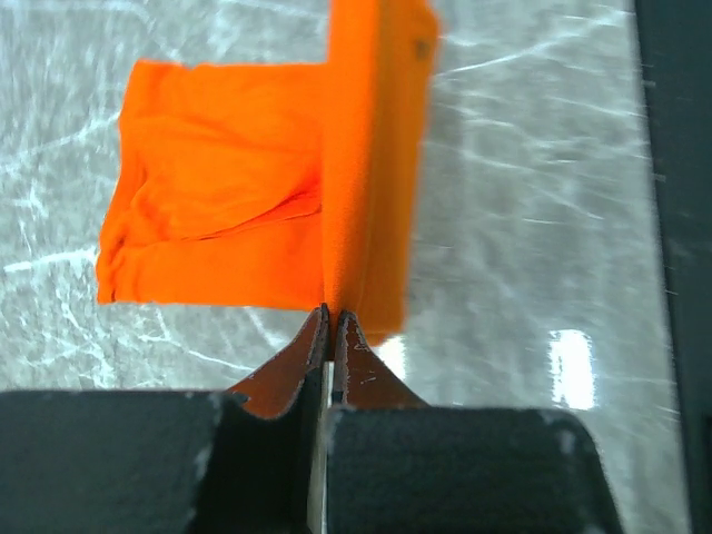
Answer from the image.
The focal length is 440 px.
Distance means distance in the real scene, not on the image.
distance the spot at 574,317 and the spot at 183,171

30.0cm

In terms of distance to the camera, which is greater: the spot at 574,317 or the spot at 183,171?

The spot at 183,171

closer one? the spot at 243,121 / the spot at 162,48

The spot at 243,121

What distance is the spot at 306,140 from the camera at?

32.5cm

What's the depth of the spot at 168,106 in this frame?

34.2cm

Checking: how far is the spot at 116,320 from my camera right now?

36.7cm

